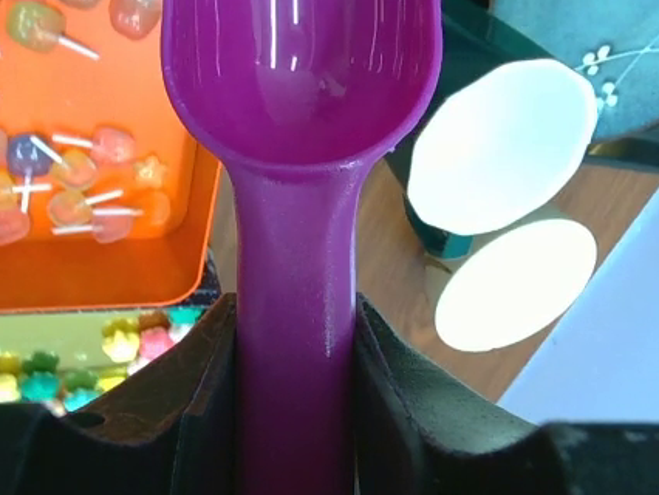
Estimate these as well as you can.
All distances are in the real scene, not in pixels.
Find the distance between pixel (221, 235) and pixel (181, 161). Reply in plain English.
The distance separating pixel (221, 235) and pixel (181, 161) is roughly 7 centimetres.
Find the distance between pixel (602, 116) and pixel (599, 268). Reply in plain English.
The distance separating pixel (602, 116) and pixel (599, 268) is roughly 20 centimetres.
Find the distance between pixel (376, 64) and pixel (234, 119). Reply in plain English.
The distance separating pixel (376, 64) and pixel (234, 119) is roughly 3 centimetres.
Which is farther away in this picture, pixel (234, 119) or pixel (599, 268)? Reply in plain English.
Between pixel (234, 119) and pixel (599, 268), the object deeper in the scene is pixel (599, 268).
